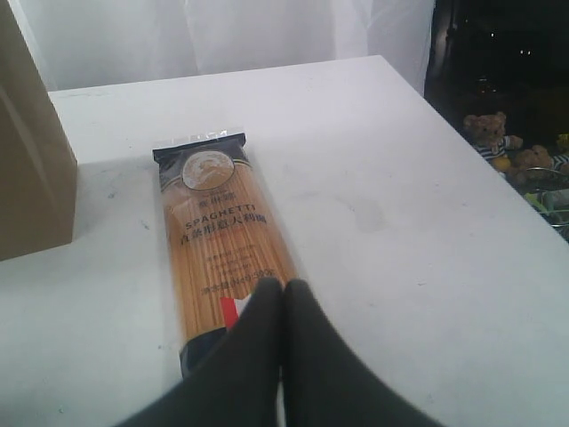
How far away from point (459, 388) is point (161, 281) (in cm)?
22.3

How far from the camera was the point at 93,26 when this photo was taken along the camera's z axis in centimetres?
71.2

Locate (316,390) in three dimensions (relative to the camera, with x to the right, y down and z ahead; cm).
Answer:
(0.5, 3.1, 6.9)

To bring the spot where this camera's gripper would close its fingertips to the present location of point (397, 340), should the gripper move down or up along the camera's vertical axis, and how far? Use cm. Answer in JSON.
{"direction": "down", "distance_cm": 6.4}

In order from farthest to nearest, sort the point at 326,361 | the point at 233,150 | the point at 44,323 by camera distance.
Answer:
the point at 233,150
the point at 44,323
the point at 326,361

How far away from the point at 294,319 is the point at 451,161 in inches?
15.96

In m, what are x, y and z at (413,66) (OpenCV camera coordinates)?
(0.244, -0.242, 0.828)

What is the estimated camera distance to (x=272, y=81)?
2.166 ft

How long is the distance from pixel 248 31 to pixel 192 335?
605mm

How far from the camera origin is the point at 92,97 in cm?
65.9

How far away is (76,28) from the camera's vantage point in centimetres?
70.8

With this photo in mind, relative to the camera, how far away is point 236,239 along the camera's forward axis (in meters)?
0.336

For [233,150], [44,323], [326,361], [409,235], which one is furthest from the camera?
[233,150]

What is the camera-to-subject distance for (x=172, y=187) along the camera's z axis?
0.413 metres

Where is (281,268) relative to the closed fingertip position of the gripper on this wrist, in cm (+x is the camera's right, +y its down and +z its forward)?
(-0.1, 2.1, 19.4)

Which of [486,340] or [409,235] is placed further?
[409,235]

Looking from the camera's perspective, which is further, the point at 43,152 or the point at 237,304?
the point at 43,152

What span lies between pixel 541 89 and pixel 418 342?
6.641 feet

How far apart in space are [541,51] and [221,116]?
206.8cm

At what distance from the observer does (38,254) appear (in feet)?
1.260

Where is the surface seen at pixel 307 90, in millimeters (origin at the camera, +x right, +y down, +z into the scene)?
(33, -149, 625)

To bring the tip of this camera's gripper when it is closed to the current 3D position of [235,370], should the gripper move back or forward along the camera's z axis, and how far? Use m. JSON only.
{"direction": "back", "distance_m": 0.046}

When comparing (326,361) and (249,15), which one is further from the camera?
(249,15)

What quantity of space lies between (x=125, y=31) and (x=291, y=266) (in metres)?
0.576

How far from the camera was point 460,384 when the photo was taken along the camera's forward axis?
0.264 meters

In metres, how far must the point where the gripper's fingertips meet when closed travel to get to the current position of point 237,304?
0.176

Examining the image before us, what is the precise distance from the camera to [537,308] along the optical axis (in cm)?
30.4
